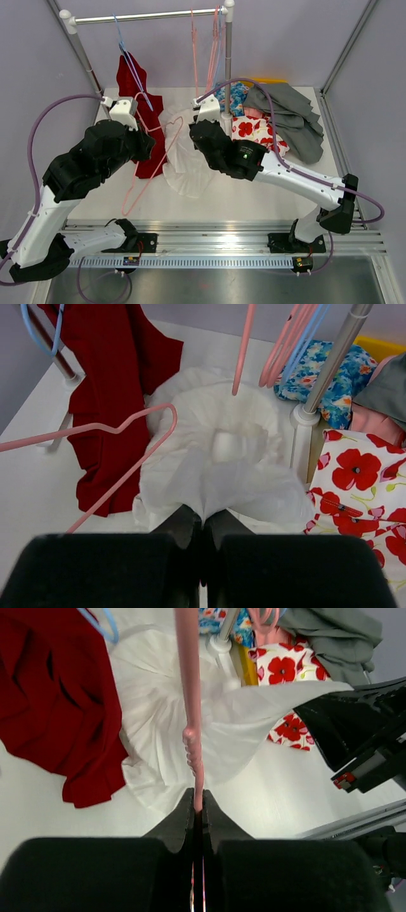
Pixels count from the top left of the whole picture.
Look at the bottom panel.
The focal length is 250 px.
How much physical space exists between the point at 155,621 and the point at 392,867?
2.515 feet

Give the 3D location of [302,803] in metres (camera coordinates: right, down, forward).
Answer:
(0.232, 0.099, 0.583)

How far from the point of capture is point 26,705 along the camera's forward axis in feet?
1.505

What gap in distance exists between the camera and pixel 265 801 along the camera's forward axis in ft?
1.838

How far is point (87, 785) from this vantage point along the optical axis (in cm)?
45.3

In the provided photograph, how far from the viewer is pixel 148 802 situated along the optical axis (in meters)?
0.496

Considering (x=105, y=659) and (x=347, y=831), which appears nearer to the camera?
(x=105, y=659)

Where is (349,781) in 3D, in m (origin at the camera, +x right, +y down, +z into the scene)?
(0.106, 0.014, 0.177)

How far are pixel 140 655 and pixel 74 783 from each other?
0.326 meters

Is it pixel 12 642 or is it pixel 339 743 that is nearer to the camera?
pixel 339 743

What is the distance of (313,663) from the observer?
1.770 feet

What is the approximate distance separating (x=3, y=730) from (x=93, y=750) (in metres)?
0.172

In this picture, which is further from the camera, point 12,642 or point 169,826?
point 12,642

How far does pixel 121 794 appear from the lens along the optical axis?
0.486 m

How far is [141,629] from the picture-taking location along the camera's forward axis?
0.588 m

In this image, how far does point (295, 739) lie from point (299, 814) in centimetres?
17.9

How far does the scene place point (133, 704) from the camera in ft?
1.755

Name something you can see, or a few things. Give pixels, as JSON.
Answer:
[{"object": "pink plastic hanger", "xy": [188, 671]}]
